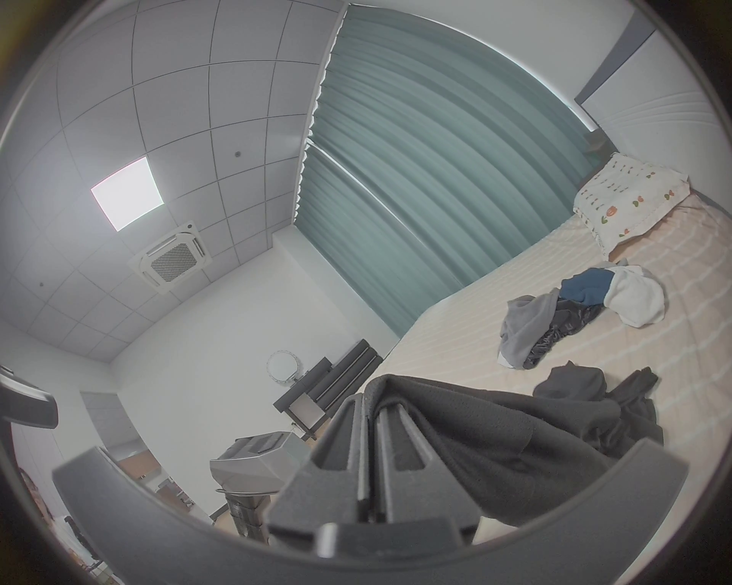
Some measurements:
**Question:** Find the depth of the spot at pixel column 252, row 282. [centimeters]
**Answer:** I'd estimate 314.5 cm.

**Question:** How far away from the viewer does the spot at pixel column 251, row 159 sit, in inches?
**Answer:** Depth: 69.7 in.

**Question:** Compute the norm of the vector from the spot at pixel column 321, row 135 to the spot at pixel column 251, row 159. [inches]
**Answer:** About 33.8 in apart.

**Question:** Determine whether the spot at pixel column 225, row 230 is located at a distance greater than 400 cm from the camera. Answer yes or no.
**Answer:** No.

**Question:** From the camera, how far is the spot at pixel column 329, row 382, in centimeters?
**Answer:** It's about 262.1 cm away.

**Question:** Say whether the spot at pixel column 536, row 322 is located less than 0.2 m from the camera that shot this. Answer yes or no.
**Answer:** No.

